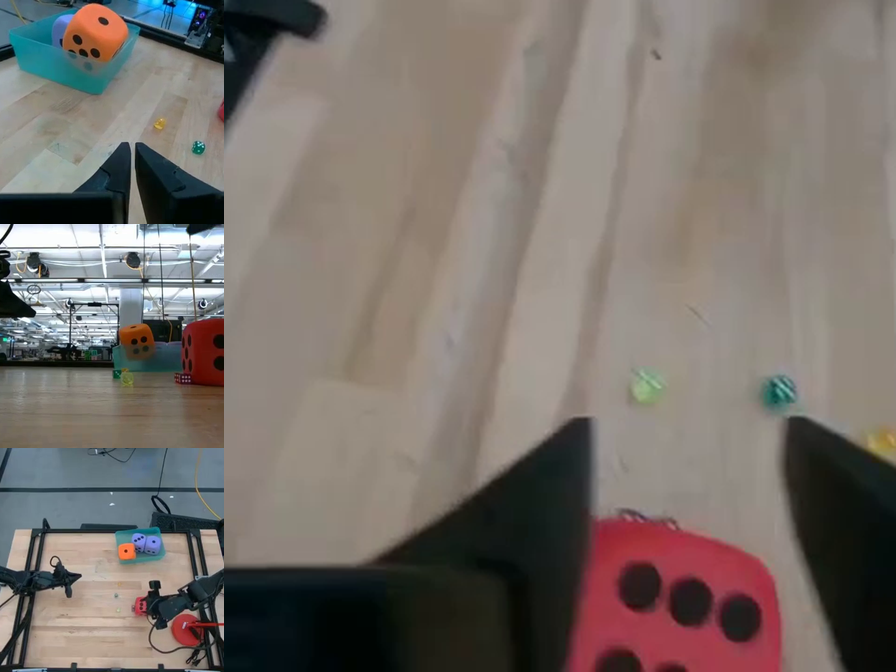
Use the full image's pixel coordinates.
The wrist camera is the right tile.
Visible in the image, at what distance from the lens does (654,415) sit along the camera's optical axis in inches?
12.63

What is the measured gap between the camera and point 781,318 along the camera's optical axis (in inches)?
13.91

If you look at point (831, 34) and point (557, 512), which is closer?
point (557, 512)

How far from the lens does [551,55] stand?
421 mm

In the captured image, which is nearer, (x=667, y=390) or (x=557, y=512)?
(x=557, y=512)

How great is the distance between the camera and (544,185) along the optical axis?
0.375m

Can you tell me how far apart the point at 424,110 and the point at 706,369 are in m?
0.236

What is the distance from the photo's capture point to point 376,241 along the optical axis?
13.69 inches

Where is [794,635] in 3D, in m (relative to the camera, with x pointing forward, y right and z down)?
(0.281, 0.114, 0.146)

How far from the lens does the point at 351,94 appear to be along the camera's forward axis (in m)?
0.389

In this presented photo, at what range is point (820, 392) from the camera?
33.6 cm

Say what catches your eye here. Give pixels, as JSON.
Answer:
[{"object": "die", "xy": [672, 596]}]

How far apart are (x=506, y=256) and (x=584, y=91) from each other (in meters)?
0.141

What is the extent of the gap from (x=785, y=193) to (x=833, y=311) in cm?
8.9

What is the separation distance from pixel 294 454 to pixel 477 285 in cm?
12.3

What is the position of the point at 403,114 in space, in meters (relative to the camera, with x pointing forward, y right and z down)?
(0.386, -0.095, -0.136)

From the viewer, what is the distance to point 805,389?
1.101ft

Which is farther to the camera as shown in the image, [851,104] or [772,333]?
[851,104]
